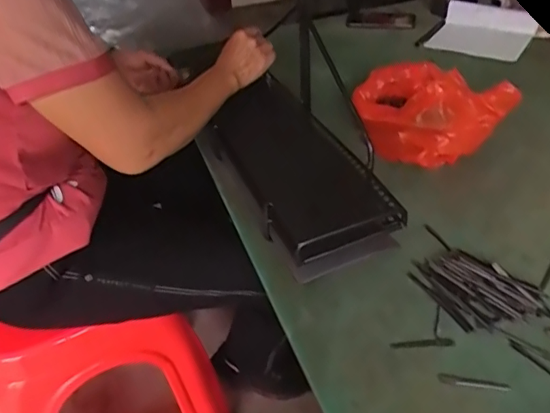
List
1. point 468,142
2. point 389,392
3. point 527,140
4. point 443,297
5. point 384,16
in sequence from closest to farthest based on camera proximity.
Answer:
point 389,392 < point 443,297 < point 468,142 < point 527,140 < point 384,16

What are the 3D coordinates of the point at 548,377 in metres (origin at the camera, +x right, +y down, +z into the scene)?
(0.272, 0.170, 0.528)

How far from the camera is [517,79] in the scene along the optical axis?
1.088 metres

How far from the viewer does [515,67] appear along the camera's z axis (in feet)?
3.593

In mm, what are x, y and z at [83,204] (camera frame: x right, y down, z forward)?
(-257, -3, 713)

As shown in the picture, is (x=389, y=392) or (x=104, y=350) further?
(x=104, y=350)

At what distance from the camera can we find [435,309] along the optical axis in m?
0.596

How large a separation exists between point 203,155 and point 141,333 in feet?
0.930

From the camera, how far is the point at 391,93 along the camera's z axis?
89.6 cm

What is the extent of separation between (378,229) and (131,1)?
1.722 m

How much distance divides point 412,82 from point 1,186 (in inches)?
25.43

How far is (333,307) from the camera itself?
1.982 feet

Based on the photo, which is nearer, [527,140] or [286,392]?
[527,140]

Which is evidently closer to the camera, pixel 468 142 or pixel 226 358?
pixel 468 142

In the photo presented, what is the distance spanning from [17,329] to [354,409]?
0.516 m

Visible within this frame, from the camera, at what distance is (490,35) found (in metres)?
1.095

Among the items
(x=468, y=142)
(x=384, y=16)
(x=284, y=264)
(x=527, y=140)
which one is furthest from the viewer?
(x=384, y=16)

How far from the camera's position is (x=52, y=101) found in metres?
0.573

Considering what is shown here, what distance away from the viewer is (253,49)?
81.5 cm

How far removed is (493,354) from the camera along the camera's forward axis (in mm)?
551

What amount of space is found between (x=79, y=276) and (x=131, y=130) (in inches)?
8.45

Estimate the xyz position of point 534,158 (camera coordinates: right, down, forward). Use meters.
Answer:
(0.389, -0.072, 0.800)

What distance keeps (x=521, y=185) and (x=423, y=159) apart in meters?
0.140
